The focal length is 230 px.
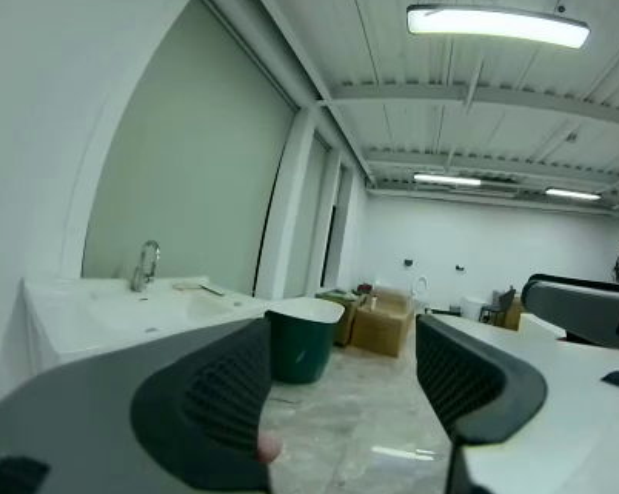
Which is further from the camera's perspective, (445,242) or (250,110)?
(445,242)

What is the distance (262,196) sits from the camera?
206.3cm

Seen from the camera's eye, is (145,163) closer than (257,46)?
Yes

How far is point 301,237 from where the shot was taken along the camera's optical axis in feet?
9.245

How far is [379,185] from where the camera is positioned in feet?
14.846

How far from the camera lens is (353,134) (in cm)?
287.6

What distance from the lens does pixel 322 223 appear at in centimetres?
310.1

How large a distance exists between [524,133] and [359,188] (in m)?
2.844

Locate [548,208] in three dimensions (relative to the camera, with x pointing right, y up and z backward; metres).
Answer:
(4.826, 0.578, -3.205)

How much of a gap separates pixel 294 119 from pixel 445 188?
336.3 cm

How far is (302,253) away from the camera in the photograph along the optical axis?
9.640 feet

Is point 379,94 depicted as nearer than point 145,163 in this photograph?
No

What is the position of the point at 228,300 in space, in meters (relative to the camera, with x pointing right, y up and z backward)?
(-0.439, -0.297, -1.281)

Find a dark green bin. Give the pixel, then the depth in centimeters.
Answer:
(301, 340), 158.1 centimeters

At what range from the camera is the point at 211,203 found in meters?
1.568

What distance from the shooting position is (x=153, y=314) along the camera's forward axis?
1030 mm

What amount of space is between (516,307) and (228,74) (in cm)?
501.2

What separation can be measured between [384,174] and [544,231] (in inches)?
144.92
